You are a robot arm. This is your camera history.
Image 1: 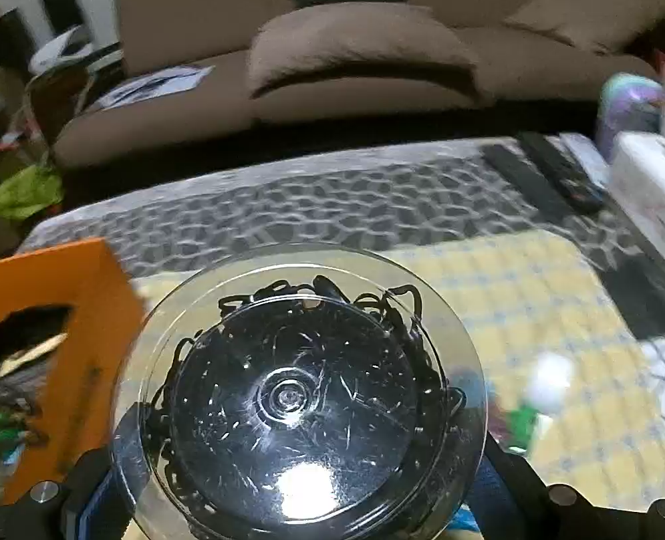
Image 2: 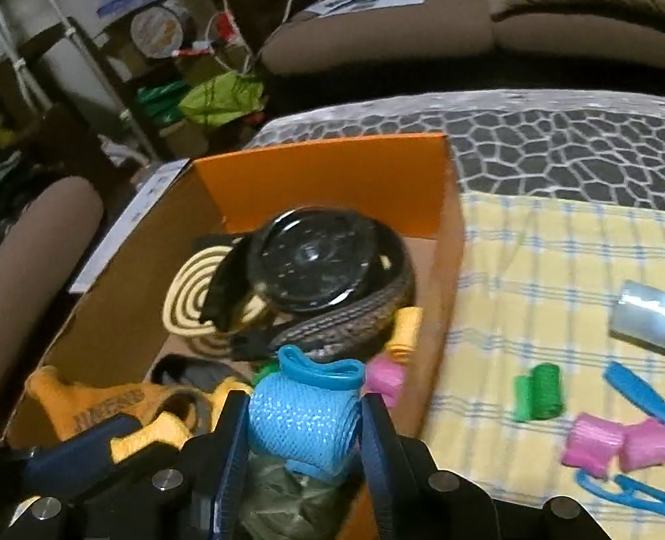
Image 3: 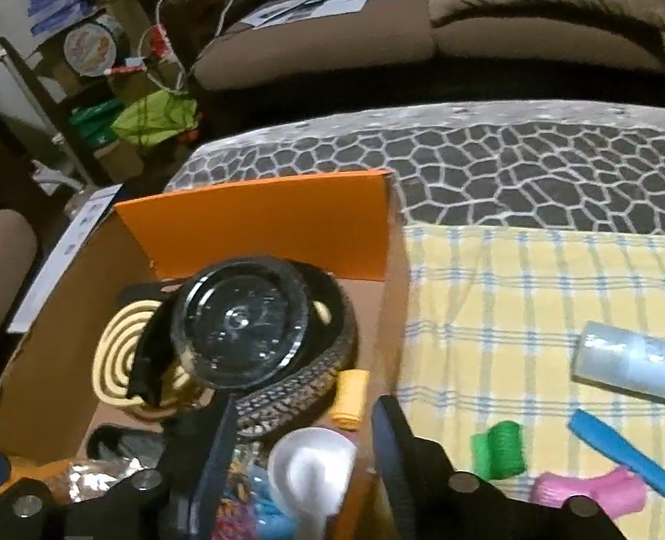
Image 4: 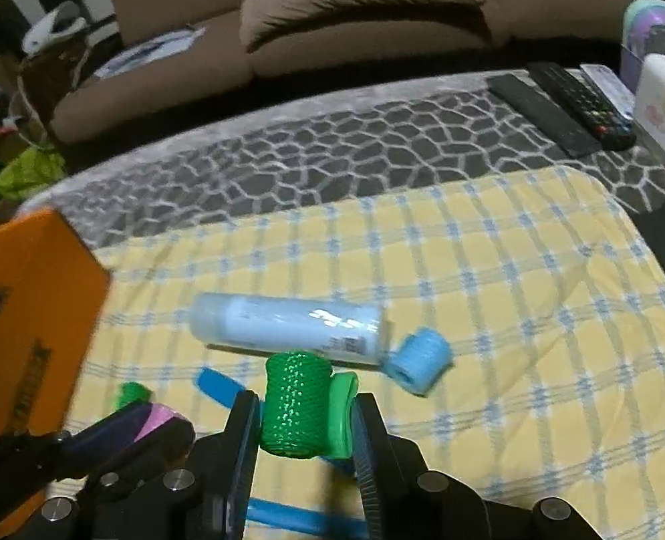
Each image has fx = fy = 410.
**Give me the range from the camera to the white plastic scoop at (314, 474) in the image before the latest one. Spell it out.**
seventeen centimetres

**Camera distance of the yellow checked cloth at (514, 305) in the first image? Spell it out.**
thirty-two centimetres

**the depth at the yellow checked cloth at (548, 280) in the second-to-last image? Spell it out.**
twenty-six centimetres

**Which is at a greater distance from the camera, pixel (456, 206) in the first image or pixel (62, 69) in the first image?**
pixel (62, 69) in the first image

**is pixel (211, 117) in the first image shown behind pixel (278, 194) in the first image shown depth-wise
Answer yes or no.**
yes

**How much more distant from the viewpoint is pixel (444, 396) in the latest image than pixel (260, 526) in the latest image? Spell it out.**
three centimetres

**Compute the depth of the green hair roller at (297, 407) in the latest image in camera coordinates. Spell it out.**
eleven centimetres

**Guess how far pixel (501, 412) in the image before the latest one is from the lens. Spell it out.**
twenty-one centimetres

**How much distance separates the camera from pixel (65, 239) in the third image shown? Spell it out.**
seventy-five centimetres

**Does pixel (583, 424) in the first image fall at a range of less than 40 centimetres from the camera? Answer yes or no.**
yes

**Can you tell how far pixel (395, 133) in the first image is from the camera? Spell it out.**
ninety-six centimetres

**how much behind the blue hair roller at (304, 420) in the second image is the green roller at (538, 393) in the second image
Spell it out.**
ten centimetres

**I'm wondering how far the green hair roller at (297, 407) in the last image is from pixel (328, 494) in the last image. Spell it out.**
ten centimetres

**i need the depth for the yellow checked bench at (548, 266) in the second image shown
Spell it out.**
twenty-seven centimetres

